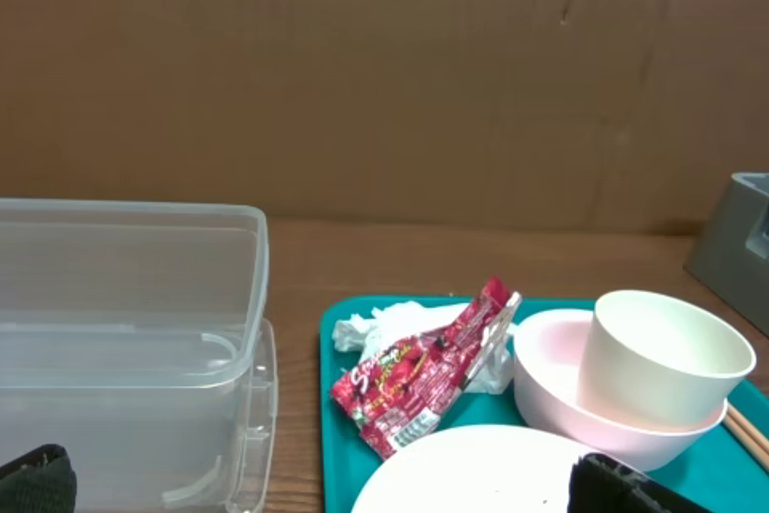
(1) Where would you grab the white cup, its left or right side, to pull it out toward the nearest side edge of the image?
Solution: Right.
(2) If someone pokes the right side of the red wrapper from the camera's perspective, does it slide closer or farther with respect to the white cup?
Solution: Farther.
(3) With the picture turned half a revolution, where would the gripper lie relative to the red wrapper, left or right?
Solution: Right.
